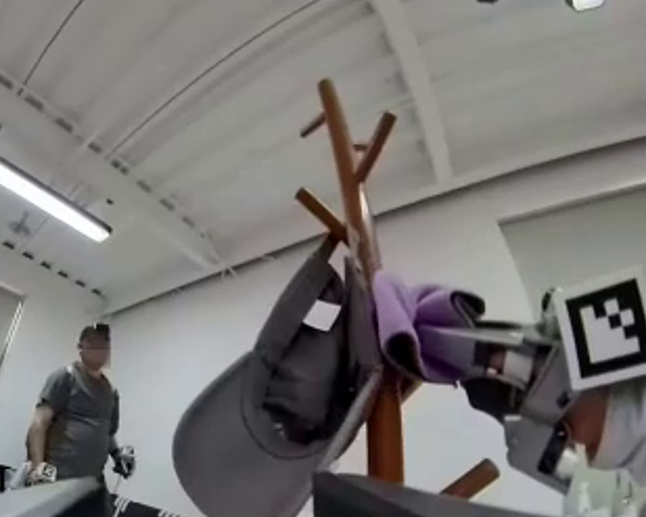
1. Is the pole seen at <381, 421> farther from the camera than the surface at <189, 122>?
No
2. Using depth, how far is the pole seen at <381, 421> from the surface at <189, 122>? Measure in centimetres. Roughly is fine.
195
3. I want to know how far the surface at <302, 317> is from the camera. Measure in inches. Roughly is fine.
12
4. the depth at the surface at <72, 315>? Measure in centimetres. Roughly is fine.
277
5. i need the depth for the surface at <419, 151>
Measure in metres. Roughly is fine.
2.12
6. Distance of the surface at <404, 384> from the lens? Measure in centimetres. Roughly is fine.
30
